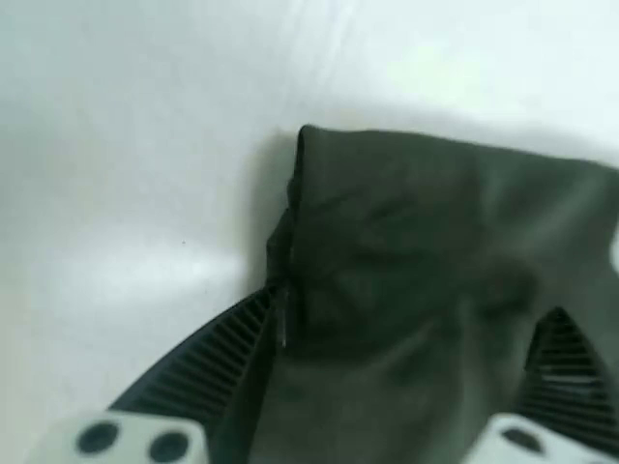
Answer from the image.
Distance from camera to the black shirt at 416,222: does it exceed 0.05 m? (Y/N)

Y

Distance of point 272,148 from the lens, in metres? Roughly is fine.

0.12 m

Is point 58,105 nearer the camera than point 31,391 is? (Y/N)

Y

Estimate depth: point 261,30. In metres, please. Roughly is fine.

0.11 m

From where this photo was taken, how far away is point 132,127, in metres? Roughly is fine.

0.12 m

I'd like to know the distance between point 455,127 and the black shirt at 416,222. In metres, please. Roughly is fine.

0.03 m

Please tell me the depth of point 545,233 as seen from the camera. In metres, please. Roughly is fine.

0.13 m

